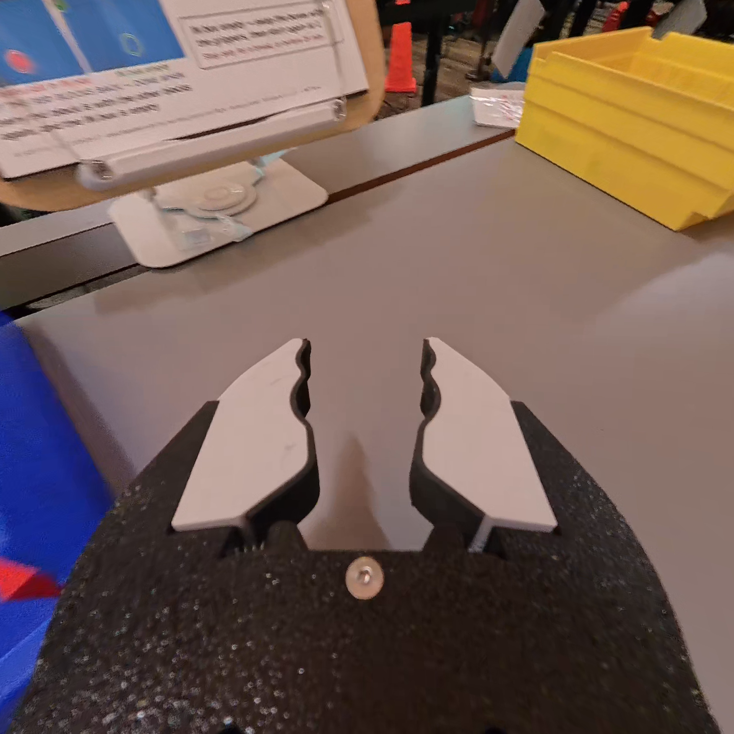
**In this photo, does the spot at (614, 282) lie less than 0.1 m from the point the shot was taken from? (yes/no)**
no

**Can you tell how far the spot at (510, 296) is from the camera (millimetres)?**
Roughly 286 mm.

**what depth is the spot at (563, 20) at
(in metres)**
Close to 2.322 m.

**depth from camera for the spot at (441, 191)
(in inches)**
That's 15.4 in.

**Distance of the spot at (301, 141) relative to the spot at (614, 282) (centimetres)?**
About 32.0 cm apart.

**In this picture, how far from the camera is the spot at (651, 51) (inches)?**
It's about 17.2 in away.

